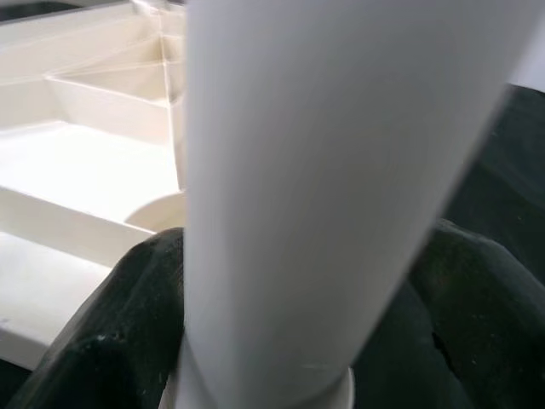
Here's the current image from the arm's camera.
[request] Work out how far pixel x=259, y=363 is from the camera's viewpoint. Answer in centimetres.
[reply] Pixel x=259, y=363 sits about 6.4 centimetres away.
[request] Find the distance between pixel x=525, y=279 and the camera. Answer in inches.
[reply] Looks like 2.5 inches.
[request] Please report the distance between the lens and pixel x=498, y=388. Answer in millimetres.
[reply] It's roughly 61 millimetres from the lens.
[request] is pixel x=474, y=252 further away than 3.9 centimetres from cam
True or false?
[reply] True.
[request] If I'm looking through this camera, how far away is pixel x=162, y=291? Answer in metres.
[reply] Estimated at 0.065 metres.
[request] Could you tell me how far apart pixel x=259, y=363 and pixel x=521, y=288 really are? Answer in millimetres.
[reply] Best guess: 49 millimetres.
